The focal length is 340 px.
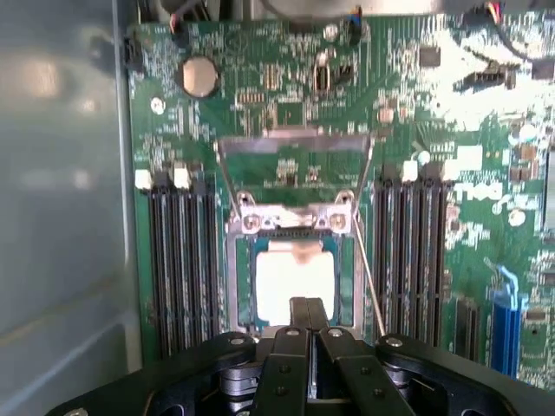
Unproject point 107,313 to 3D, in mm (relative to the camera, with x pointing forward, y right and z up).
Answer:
(170, -85, -51)

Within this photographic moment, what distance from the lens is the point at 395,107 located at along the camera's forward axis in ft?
0.589

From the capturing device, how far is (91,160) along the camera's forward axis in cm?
15.7

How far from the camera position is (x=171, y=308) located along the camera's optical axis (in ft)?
0.642

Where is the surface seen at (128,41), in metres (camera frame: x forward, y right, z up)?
(0.176, -0.077, 0.089)

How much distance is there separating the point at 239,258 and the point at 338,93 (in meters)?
0.105

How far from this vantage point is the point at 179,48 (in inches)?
7.19

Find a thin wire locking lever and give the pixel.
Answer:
(369,277)

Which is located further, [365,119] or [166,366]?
[365,119]

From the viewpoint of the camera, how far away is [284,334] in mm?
112

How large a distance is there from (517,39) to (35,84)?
0.727 feet

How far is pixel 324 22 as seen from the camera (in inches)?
6.99

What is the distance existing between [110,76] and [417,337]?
21.6 cm

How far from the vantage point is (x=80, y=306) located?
149 mm

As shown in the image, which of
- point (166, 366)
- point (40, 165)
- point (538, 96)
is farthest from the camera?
point (538, 96)

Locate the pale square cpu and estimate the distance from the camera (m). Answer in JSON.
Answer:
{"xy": [295, 274], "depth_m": 0.184}

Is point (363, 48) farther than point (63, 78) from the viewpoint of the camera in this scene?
Yes

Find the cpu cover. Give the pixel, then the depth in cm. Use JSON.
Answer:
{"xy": [295, 138], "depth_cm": 18.5}

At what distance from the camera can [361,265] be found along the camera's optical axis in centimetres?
18.7

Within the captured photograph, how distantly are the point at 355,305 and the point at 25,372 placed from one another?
0.491 ft
